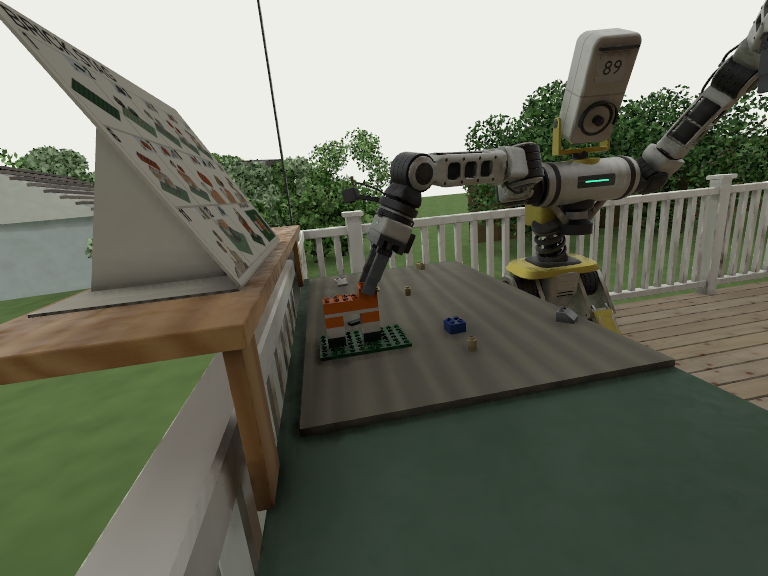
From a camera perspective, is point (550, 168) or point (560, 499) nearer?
point (560, 499)

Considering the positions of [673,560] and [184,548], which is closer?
[184,548]

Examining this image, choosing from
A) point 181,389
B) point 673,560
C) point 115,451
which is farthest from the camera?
point 181,389

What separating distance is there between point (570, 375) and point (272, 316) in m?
0.52

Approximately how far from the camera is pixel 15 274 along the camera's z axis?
27.124ft

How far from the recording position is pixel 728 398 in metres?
0.44

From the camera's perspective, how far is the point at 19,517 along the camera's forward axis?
2104 millimetres

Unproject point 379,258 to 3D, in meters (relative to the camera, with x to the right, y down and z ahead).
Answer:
(-0.007, -0.049, 0.607)

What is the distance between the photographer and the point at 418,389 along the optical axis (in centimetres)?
50.5

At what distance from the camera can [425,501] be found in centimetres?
33.8

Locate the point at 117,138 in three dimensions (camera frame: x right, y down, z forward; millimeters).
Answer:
(-243, -136, 334)

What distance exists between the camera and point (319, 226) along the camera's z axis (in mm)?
8935

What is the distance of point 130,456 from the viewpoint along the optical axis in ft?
8.35

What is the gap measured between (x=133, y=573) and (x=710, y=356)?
113.09 inches

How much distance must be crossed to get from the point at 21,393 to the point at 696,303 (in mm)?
6285

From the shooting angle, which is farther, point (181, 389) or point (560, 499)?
point (181, 389)

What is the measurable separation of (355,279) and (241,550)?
2.752 feet

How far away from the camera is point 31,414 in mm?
3228

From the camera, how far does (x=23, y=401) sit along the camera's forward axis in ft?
11.41

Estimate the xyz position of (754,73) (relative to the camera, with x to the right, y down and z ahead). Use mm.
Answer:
(860, -498, 850)

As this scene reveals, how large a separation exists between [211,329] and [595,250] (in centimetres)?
321.7

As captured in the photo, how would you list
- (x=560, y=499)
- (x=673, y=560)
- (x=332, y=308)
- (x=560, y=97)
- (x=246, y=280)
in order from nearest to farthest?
(x=673, y=560) < (x=560, y=499) < (x=246, y=280) < (x=332, y=308) < (x=560, y=97)

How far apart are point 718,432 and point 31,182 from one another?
11636 mm
